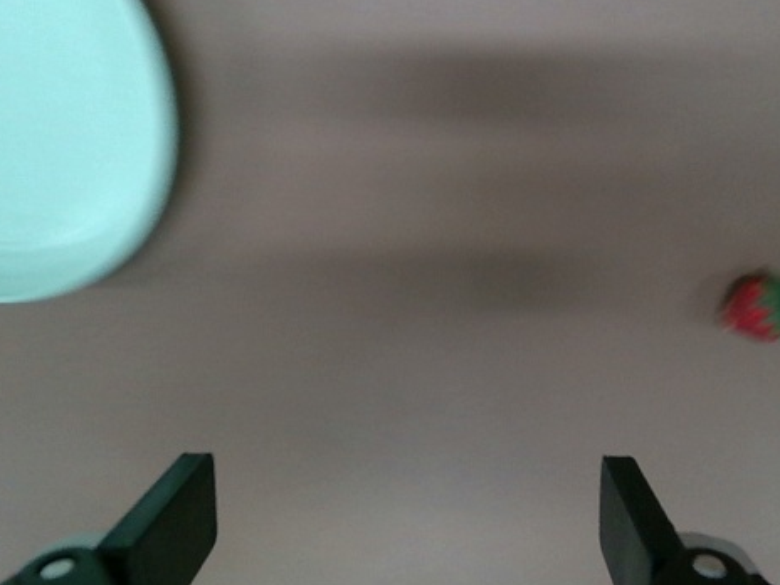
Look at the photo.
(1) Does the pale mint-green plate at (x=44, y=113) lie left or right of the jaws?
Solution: left
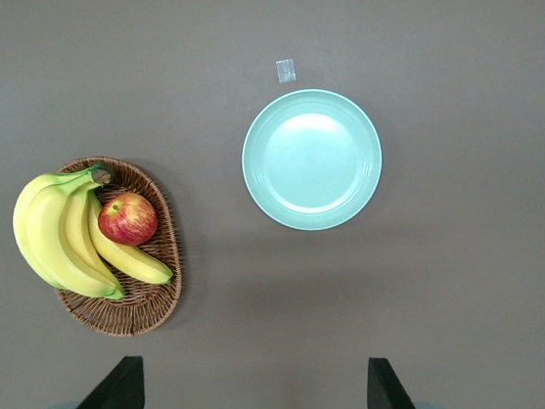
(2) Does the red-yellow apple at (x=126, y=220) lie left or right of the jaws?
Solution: left
